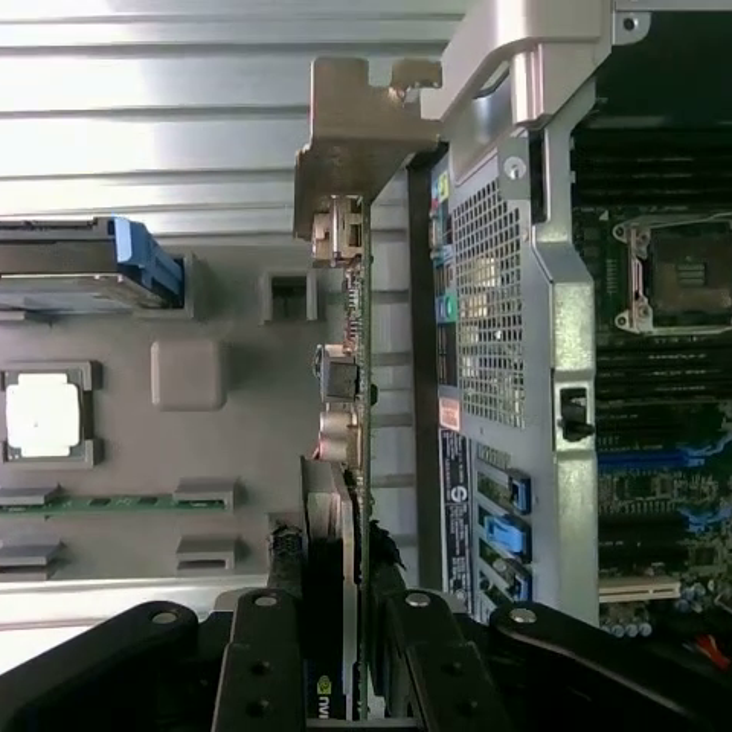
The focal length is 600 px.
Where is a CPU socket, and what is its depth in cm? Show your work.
Position in the image: (691, 266)
Edges: (686, 217), (689, 335)
Size in the image = sqrt((689 - 686)**2 + (335 - 217)**2) = 118 px
Actual size ~ 7.4 cm
Depth = focal length * actual size / size in the image = 600 * 7.4 / 118 = 37.6 cm
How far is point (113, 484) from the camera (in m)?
0.378
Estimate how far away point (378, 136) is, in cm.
11.5
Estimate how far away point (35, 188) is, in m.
0.379
